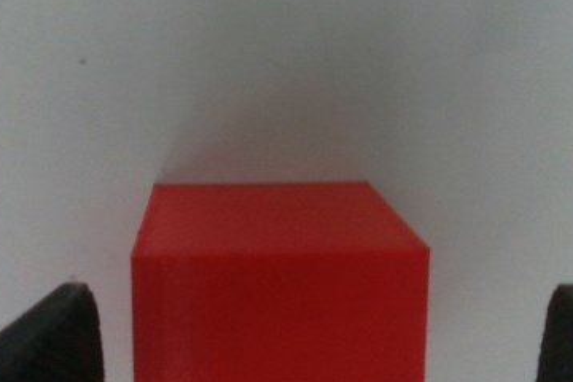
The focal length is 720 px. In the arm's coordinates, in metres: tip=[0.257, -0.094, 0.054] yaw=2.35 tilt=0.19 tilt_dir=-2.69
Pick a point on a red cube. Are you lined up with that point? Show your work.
Red cube: at (279, 303)
Spot straight below the gripper: (319, 332)
Error right in the image ≈ -0.007 m
Error up in the image ≈ 0.006 m
Image right, in the arm's axes = (cos(yaw), sin(yaw)) = (cos(2.35), sin(2.35)) = (-0.703, 0.711)
Image up, in the arm's axes = (-sin(yaw), cos(yaw)) = (-0.711, -0.703)
Move = error right * image right + error up * image up = -0.007 * (-0.703, 0.711) + 0.006 * (-0.711, -0.703) = (0.001, -0.009) m
Target = tip + move = (0.257, -0.094) + (0.001, -0.009) = (0.258, -0.103) m
Distance to move = sqrt(0.001^2 + (-0.009)^2) = 0.009 m
Lined up (within 0.02 m)? 0.009 < 0.02, so yes
